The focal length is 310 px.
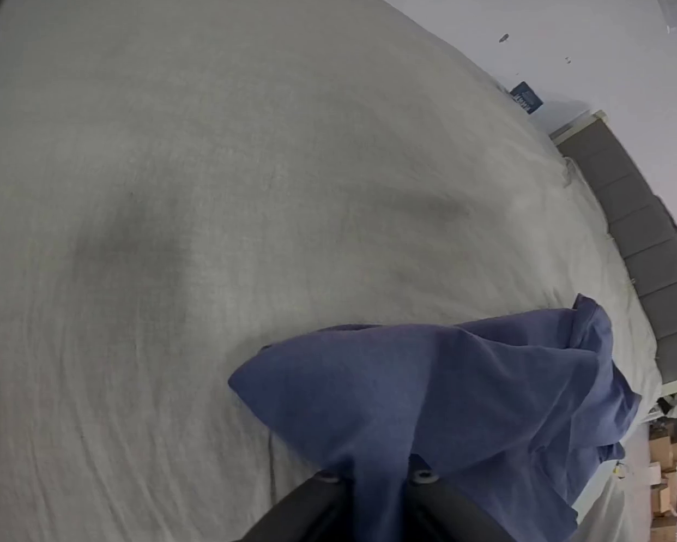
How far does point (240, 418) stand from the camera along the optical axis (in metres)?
0.096

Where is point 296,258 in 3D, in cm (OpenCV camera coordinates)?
(-1.9, -0.6, 13.7)

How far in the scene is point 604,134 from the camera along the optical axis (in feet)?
3.071

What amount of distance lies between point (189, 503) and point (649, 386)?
113.3cm

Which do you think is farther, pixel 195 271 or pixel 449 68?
pixel 449 68

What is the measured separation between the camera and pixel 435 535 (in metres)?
0.051

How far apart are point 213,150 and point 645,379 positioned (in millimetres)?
1121

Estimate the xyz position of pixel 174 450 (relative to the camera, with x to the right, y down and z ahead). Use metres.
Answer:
(-0.055, 0.054, 0.080)

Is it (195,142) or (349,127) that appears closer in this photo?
(195,142)

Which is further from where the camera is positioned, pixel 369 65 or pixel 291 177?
pixel 369 65

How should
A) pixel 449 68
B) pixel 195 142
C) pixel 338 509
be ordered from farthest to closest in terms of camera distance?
pixel 449 68 > pixel 195 142 > pixel 338 509

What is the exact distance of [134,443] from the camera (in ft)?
0.243

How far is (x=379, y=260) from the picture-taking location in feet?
0.538

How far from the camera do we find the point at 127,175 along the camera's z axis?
0.359ft

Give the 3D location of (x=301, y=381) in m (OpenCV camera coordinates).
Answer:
(-0.014, 0.038, 0.104)

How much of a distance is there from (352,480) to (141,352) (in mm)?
81

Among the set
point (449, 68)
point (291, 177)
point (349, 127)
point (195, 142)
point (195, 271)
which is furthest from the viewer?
point (449, 68)

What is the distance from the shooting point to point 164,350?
9.3cm

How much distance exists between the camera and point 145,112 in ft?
0.409

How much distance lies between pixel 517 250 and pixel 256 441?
0.978 ft

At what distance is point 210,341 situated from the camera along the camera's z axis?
103 millimetres

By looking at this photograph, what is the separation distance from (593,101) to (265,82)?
62.81 inches

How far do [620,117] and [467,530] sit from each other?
1.890m
